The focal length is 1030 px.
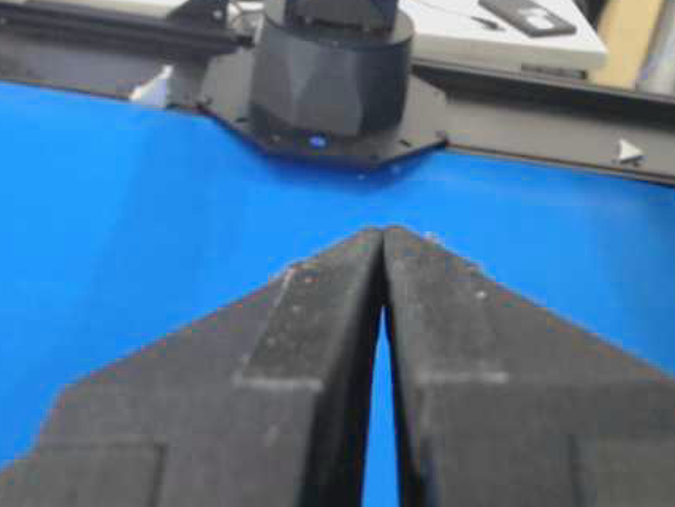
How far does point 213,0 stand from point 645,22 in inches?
51.69

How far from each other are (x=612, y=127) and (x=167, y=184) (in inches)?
16.67

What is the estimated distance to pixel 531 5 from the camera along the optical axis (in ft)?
3.987

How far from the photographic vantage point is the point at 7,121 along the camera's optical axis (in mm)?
753

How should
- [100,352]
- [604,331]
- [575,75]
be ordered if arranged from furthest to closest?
[575,75] > [604,331] > [100,352]

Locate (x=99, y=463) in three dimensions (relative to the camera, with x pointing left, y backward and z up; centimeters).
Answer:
(1.7, -7.6, -1.5)

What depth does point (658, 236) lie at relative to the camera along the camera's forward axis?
76.5 cm

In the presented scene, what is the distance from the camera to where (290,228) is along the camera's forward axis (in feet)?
2.277

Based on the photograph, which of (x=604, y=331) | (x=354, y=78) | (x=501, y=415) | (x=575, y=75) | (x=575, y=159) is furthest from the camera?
(x=575, y=75)

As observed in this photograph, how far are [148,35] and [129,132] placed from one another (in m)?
0.180

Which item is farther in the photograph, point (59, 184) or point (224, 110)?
point (224, 110)

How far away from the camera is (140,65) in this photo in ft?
2.869

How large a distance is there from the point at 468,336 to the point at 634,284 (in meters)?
0.639

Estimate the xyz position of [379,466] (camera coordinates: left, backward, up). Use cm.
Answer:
(-2.1, -52.2, -10.7)

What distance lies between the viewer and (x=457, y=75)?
93.1cm

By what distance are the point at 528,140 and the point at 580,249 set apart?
166mm

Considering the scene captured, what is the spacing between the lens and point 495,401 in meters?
0.081

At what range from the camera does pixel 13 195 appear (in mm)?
675

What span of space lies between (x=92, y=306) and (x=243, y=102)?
0.900 ft

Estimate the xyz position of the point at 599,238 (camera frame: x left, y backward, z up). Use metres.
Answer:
(-0.193, -0.749, 0.011)

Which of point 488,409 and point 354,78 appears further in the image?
point 354,78

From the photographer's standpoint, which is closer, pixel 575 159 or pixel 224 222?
pixel 224 222

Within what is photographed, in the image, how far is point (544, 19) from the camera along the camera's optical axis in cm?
118.0
